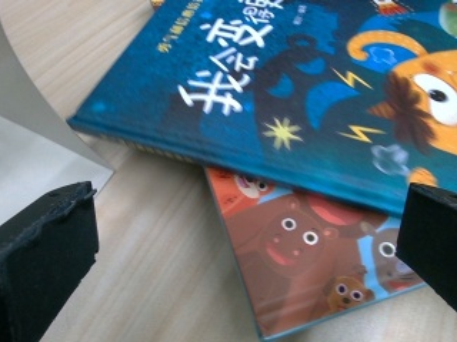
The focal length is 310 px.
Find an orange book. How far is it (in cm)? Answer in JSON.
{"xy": [303, 250], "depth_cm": 12.0}
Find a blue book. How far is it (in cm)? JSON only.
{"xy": [317, 93], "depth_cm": 15.6}
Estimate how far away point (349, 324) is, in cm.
14.0
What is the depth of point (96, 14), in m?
0.266
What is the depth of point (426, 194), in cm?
7.7
